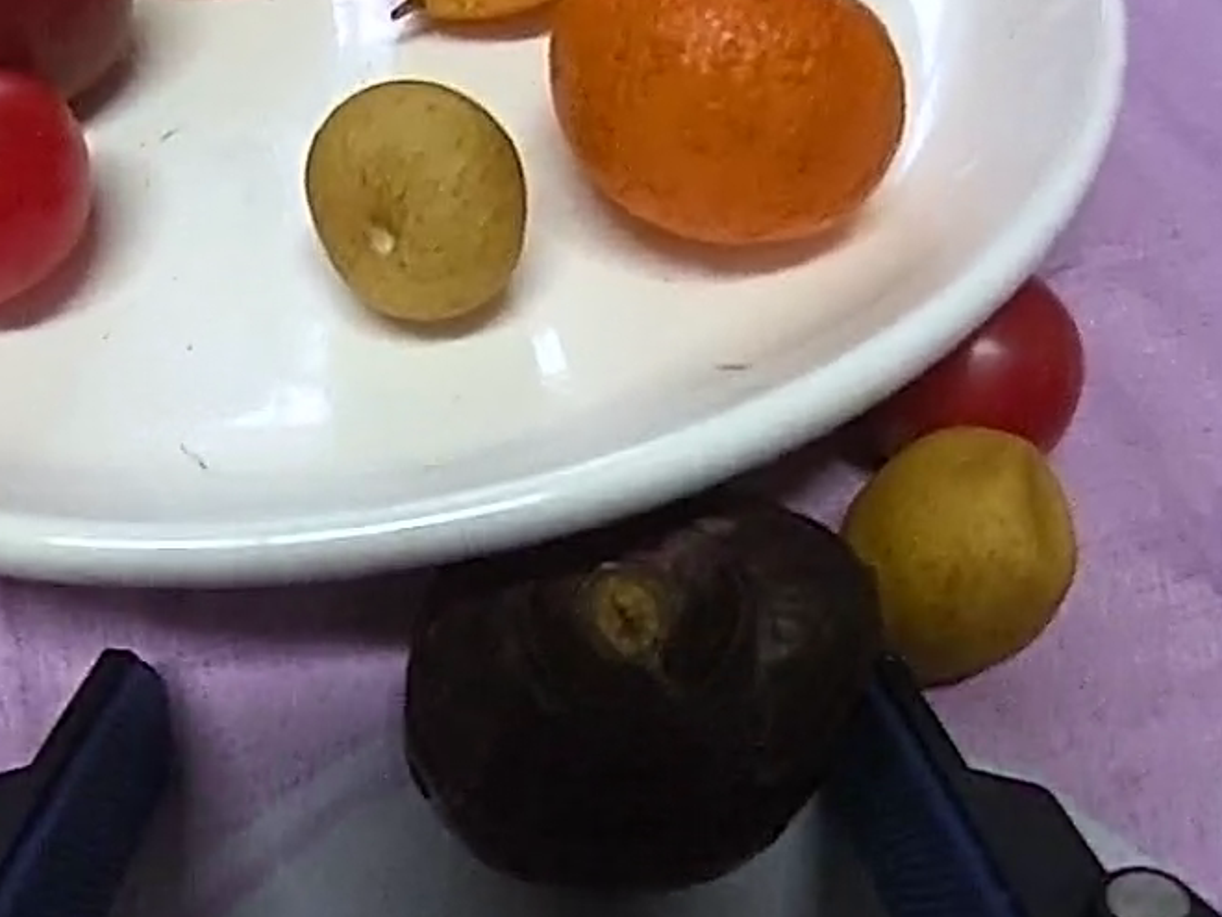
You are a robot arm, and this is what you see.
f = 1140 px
Q: If only the left half of the picture were blacked out, would the tan round fruit near (417, 204) be mostly blacked out too?
A: Yes
Q: If someone at the camera is told to take the leftmost of the two, which do they pick, the tan round fruit near (417, 204) or the red cherry tomato near (1000, 371)?
A: The tan round fruit
Q: Laying a cloth over one half of the frame, right or left, which half leaves the small yellow fruit near (963, 551) covered?
A: Right
